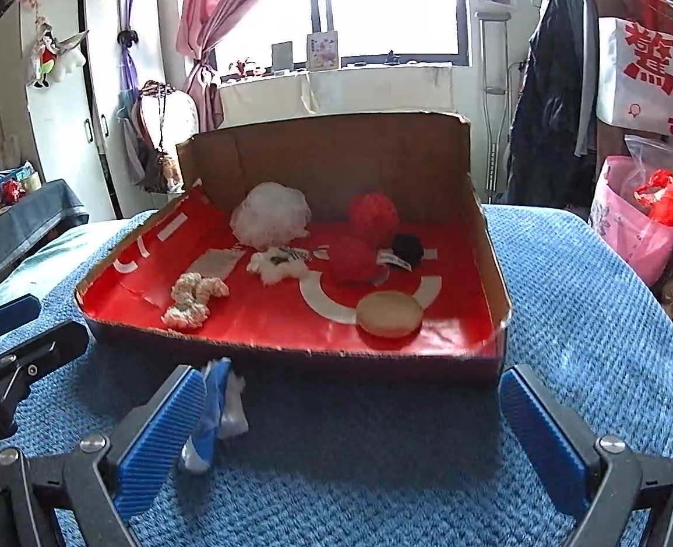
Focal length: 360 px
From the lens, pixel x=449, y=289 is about 320 mm away.
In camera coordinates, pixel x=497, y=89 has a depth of 1521 mm.
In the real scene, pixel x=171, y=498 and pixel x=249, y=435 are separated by 70 mm, point to point.
